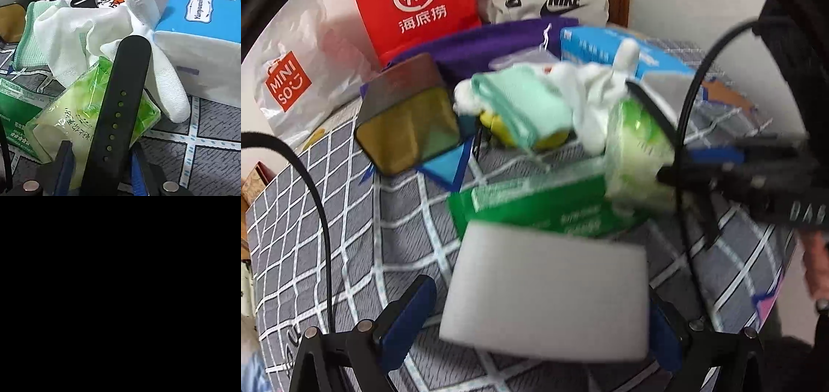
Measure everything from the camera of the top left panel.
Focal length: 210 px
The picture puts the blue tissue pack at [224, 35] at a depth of 98mm.
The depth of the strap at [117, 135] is 106mm.
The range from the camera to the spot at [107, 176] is 103mm.
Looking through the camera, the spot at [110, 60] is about 131mm away.
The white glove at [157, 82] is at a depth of 120mm.
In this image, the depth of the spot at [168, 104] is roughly 118mm.
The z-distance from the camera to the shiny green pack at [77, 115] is 113mm.
